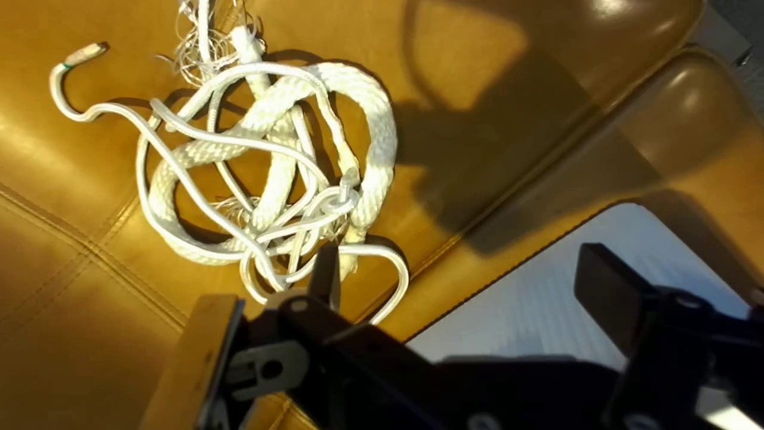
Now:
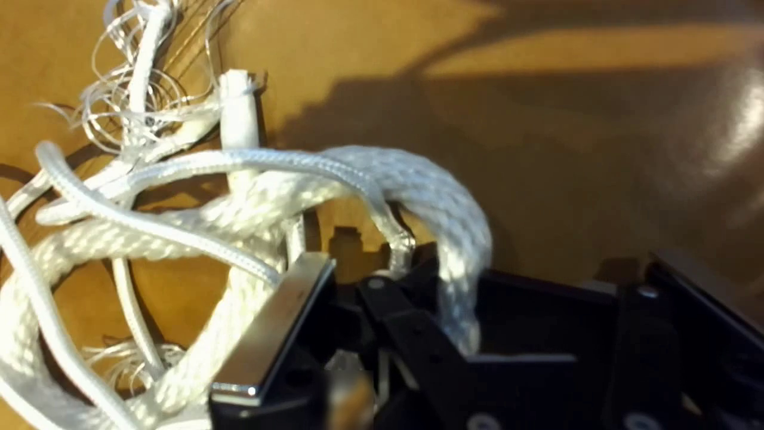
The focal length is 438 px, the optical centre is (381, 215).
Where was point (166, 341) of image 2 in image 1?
[252, 195]
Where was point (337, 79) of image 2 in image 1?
[326, 28]
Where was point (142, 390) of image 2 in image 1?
[244, 224]
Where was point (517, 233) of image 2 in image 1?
[445, 114]
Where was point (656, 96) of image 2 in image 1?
[522, 19]
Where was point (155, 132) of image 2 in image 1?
[223, 74]
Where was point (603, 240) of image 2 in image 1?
[495, 114]
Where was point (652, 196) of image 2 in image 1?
[522, 84]
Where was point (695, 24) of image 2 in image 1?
out of view
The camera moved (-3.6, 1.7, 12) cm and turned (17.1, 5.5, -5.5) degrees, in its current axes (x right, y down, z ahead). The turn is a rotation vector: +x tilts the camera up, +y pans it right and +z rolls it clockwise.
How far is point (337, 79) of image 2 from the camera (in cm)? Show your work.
Match in image 1: (326, 28)
Lens distortion: small
Without the rotation = (326, 28) rotated by (-17.1, -5.5, 5.5) degrees = (300, 161)
Disparity in y = 161 - 79 = 82 px
Pixels from centre = 161 - 215 = -54 px
Depth = (focal length × move down - pixels from centre × move ahead) / disparity = (438 × 1.7 - (-54) × 12) / 82 = (744.6 - (-648)) / 82 = 1392.6 / 82 = 17.0 cm
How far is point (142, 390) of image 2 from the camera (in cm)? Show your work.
Match in image 1: (244, 224)
Lens distortion: small
Without the rotation = (244, 224) rotated by (-17.1, -5.5, 5.5) degrees = (181, 346)
Disparity in y = 346 - 390 = -44 px
Pixels from centre = 346 - 215 = 131 px
Depth = (focal length × move down - pixels from centre × move ahead) / disparity = (438 × 1.7 - 131 × 12) / (-44) = (744.6 - 1572) / (-44) = -827.4 / (-44) = 18.8 cm
